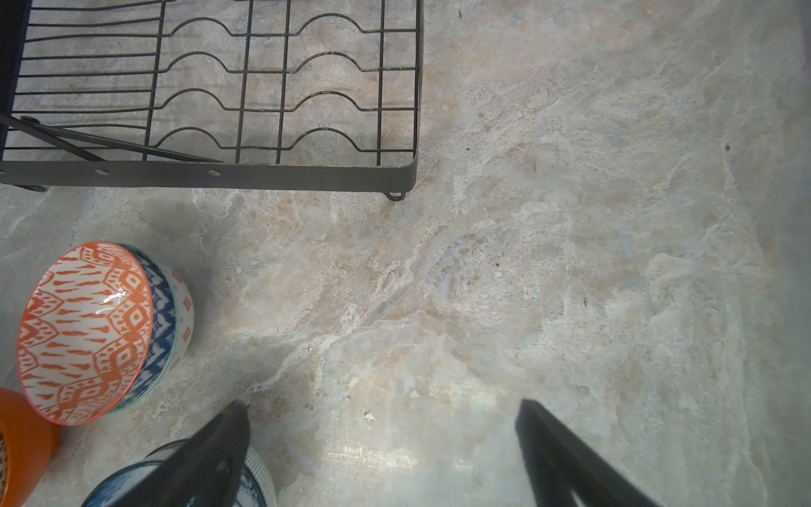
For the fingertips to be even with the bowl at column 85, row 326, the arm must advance 12.4 centimeters.
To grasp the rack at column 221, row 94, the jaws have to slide left.
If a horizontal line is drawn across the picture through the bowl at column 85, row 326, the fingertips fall below it.
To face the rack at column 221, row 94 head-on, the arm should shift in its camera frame up.
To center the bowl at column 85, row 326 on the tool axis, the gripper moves 25.6 centimeters to the left and 7.0 centimeters down.
